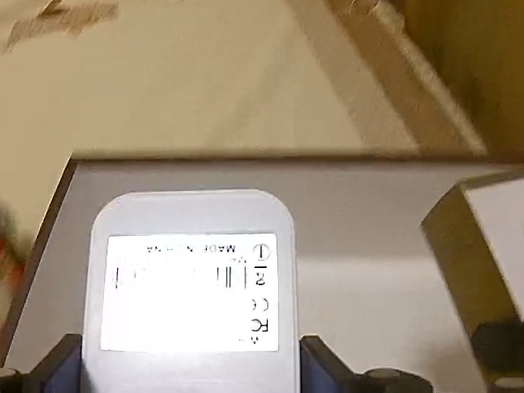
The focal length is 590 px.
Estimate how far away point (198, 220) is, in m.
0.15
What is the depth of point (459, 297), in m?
0.20
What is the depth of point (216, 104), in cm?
63.6
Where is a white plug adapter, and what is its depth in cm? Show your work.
Pixel: (192, 334)
Edge pixels: (83, 349), (297, 346)
Size in the image = √((297 - 83)² + (349 - 346)²) = 214 px
Real size ≈ 5.2 cm
Depth = focal length · real size / size in the image = 590 · 5.2 / 214 = 14.3 cm
